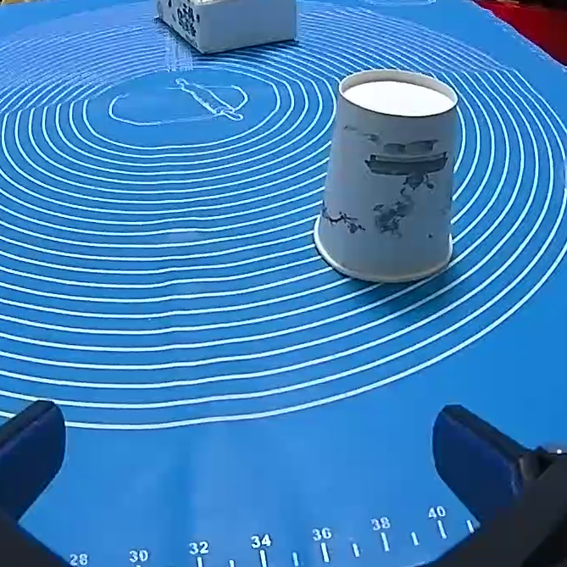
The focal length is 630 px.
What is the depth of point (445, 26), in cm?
58.6
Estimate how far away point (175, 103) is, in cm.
44.2
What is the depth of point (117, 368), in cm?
25.1
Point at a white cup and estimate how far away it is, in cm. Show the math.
Location: (380, 229)
Edge pixels: (381, 281), (391, 69)
Span in pixels = √((391 − 381)² + (281 − 69)²) = 212 px
Actual span ≈ 9.7 cm
Distance = focal length × actual span ÷ span in pixels = 630 × 9.7 ÷ 212 = 28.8 cm
